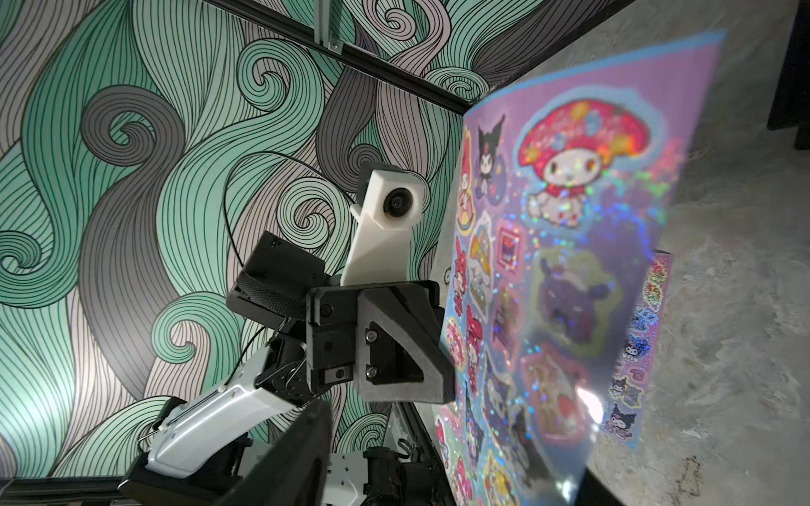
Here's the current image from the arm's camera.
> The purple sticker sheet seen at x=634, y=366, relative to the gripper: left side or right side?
right
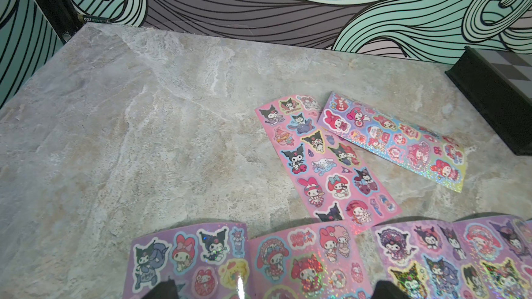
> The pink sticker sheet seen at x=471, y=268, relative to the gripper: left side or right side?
right
